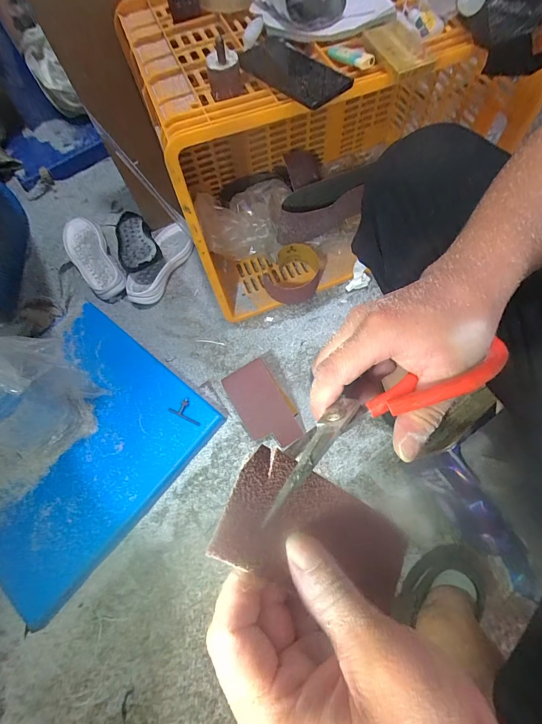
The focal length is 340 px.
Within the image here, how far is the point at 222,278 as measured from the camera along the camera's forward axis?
878 millimetres

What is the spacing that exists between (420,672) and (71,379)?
31.36 inches

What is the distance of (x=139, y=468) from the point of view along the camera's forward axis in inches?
26.78

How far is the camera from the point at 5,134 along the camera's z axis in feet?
3.569

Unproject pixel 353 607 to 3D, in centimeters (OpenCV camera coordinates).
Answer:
(3.3, 9.9, 13.6)

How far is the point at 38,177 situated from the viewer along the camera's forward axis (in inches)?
41.52

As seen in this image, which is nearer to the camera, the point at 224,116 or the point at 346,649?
the point at 346,649

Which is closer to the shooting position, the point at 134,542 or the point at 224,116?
the point at 224,116

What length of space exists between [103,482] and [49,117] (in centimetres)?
119.2

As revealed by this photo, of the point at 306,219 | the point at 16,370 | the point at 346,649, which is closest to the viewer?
the point at 346,649

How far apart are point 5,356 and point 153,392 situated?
28.7 cm

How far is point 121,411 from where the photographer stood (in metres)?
0.733

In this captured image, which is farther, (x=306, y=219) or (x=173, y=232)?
(x=173, y=232)

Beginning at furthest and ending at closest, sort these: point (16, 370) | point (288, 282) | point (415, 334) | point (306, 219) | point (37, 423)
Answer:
point (288, 282), point (306, 219), point (37, 423), point (16, 370), point (415, 334)

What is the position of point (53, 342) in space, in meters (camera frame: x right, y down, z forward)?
(-0.378, -0.034, 0.585)

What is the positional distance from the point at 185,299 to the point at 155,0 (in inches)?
21.72

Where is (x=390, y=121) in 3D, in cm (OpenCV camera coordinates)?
(33.8, -67.8, 94.7)

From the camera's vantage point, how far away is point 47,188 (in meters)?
1.077

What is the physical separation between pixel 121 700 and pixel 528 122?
1248 mm

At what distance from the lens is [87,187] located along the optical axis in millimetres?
1080

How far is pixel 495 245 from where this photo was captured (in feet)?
0.746

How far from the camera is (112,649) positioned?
1.988 feet

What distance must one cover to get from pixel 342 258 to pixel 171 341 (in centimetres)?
48.9
